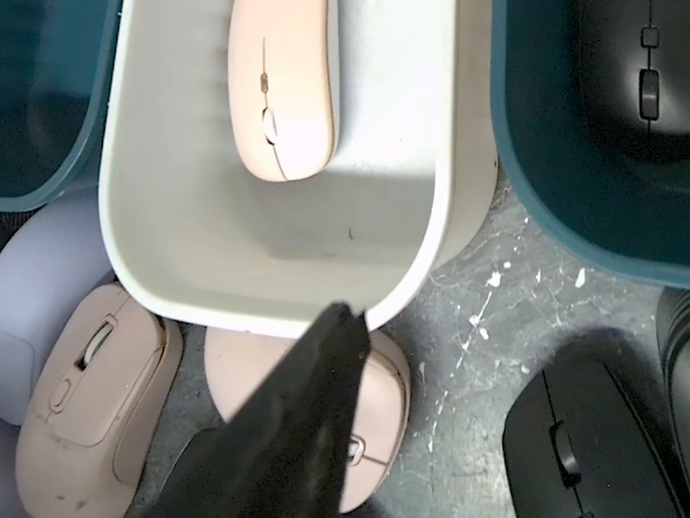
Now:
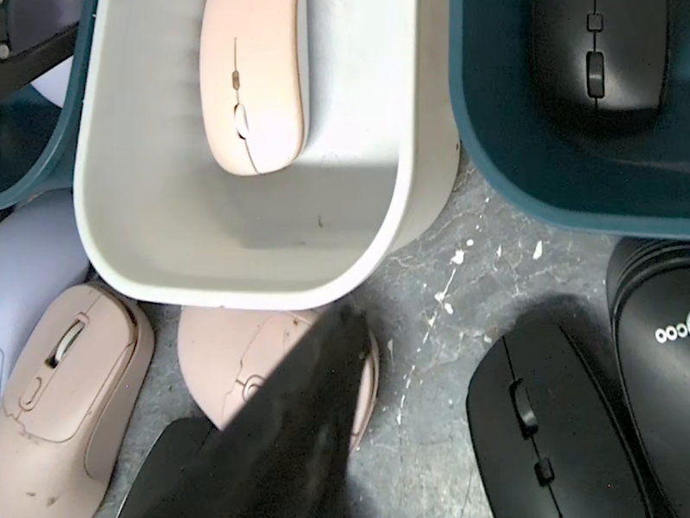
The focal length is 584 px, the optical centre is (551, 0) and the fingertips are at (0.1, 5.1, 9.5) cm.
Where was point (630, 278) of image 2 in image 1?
[684, 324]
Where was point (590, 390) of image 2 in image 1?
[638, 439]
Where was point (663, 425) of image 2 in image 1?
out of view
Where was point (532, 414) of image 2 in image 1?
[573, 460]
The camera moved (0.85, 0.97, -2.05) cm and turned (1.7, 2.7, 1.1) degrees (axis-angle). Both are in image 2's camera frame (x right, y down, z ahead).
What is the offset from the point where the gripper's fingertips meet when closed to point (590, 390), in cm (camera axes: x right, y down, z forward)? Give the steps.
In image 1: (638, 439)
Lens distortion: small
With the camera's turn undone = (638, 439) rotated by (-1.7, -2.7, -1.1) degrees = (620, 462)
Parallax in y = 462 - 390 = 72 px
Pixels from centre = 462 - 0 = 462 px
Depth = (focal length · move down - pixels from centre · move ahead) / parallax = (584 · 0.97 - 462 · (-2.05)) / 72 = (566.48 - (-947.1)) / 72 = 1513.58 / 72 = 21.0 cm
Right of the camera ≈ 1.4 cm
Down from the camera ≈ 13.1 cm
Offset = (right, down, depth) - fingertips = (1.4, 13.1, 21.0) - (0.1, 5.1, 9.5) = (1.3, 8.0, 11.5) cm
If I closed now, would that point be between the fingertips? no
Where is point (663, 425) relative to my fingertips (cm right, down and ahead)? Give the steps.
In image 1: out of view, so can't triangulate
Depth by eye ≈ 19.8 cm
Right of the camera ≈ 3.8 cm
Down from the camera ≈ 13.5 cm
Offset = (right, down, depth) - fingertips = (3.8, 13.5, 19.8) - (0.1, 5.1, 9.5) = (3.7, 8.4, 10.3) cm
If I closed now, would that point be between the fingertips? no
